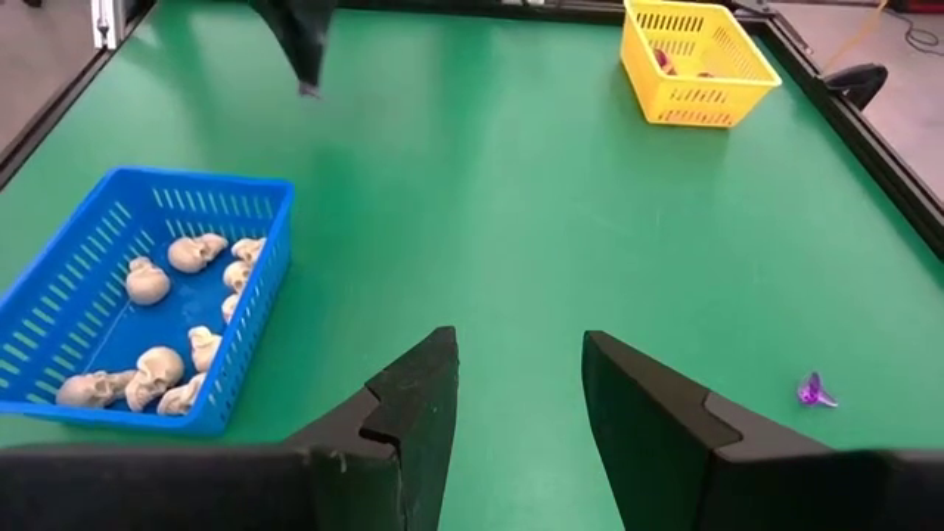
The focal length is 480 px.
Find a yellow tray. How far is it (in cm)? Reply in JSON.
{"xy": [695, 59], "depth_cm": 53.1}
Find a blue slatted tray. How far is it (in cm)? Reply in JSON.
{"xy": [89, 280], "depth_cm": 26.5}
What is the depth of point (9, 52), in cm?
44.9
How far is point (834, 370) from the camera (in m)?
0.309
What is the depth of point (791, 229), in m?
0.388
